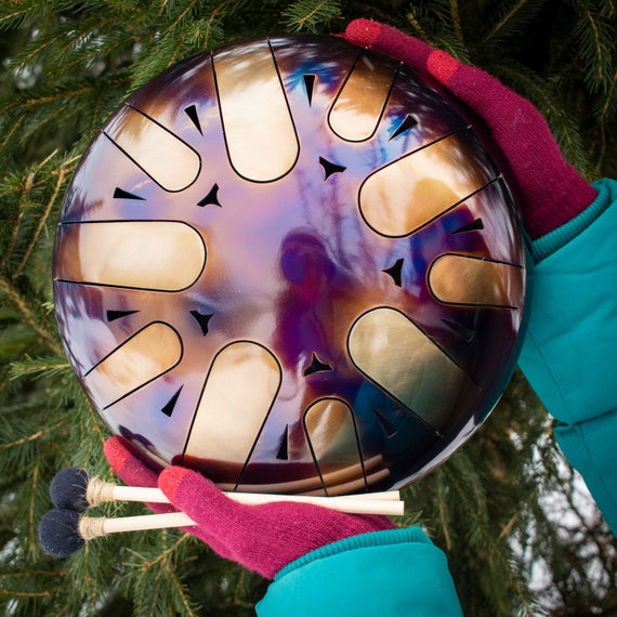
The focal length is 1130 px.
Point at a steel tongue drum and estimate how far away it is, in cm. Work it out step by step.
Location: (290, 270)
Edge pixels: (69, 188), (517, 351)
Apparent size = sqrt((517 - 69)^2 + (351 - 188)^2) = 477 px
Physical size ≈ 29.4 cm
Distance = focal length * physical size / apparent size = 1130 * 29.4 / 477 = 69.6 cm
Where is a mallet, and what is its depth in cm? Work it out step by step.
Location: (102, 490)
Edge pixels: (50, 487), (404, 507)
Apparent size = sqrt((404 - 50)^2 + (507 - 487)^2) = 355 px
Physical size ≈ 23.1 cm
Distance = focal length * physical size / apparent size = 1130 * 23.1 / 355 = 73.5 cm
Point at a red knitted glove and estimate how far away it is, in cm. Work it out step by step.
Location: (241, 522)
Edge pixels: (109, 463), (391, 528)
Apparent size = sqrt((391 - 109)^2 + (528 - 463)^2) = 289 px
Physical size ≈ 18.0 cm
Distance = focal length * physical size / apparent size = 1130 * 18.0 / 289 = 70.4 cm
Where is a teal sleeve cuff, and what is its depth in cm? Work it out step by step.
Location: (575, 223)
Edge pixels: (534, 259), (614, 187)
Apparent size = sqrt((614 - 534)^2 + (259 - 187)^2) = 108 px
Physical size ≈ 7.6 cm
Distance = focal length * physical size / apparent size = 1130 * 7.6 / 108 = 79.5 cm
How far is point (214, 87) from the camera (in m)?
0.72
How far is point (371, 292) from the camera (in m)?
0.68
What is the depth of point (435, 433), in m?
0.72
